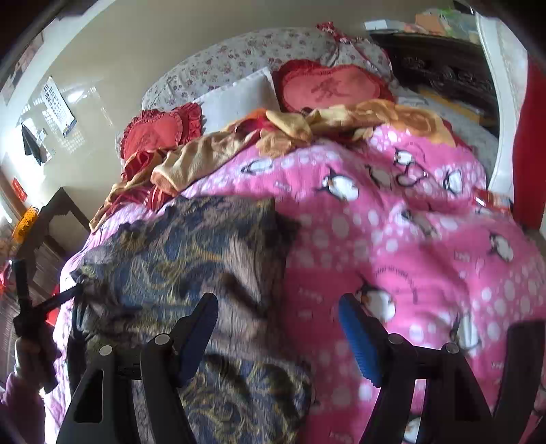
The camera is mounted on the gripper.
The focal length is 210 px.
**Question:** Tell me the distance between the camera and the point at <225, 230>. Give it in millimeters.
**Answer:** 192 mm

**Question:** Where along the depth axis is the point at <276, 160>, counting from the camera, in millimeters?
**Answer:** 278 mm

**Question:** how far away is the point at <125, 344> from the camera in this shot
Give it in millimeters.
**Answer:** 197 mm

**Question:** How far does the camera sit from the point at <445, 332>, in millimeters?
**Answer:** 129 mm

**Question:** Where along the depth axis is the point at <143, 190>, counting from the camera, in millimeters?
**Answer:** 351 mm

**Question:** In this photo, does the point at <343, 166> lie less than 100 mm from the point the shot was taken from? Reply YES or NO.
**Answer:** NO

